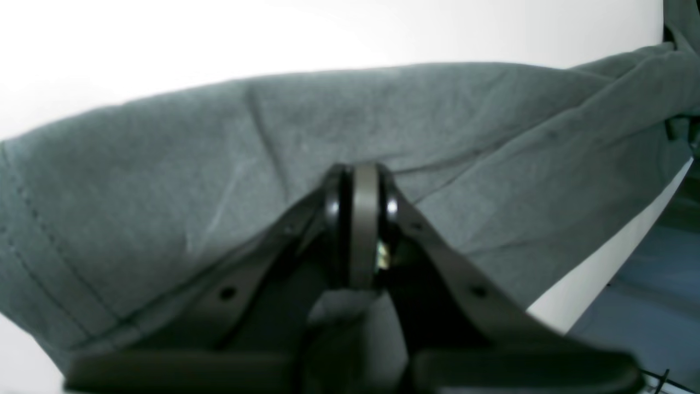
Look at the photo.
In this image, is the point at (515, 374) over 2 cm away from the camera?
Yes.
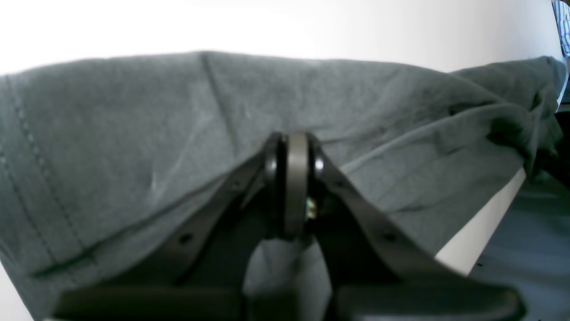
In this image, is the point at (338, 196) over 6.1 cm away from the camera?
Yes.
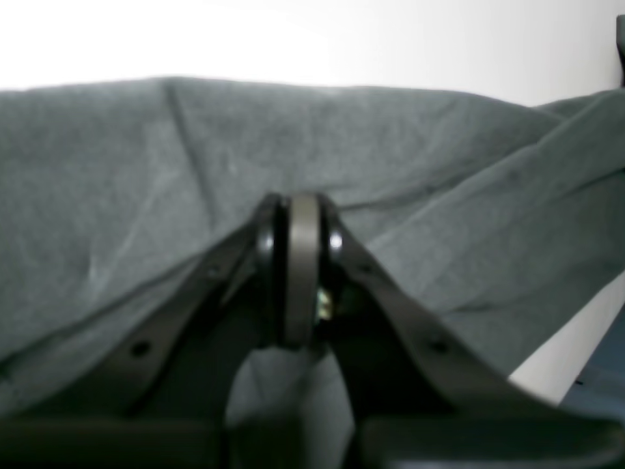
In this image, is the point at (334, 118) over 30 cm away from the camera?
No.
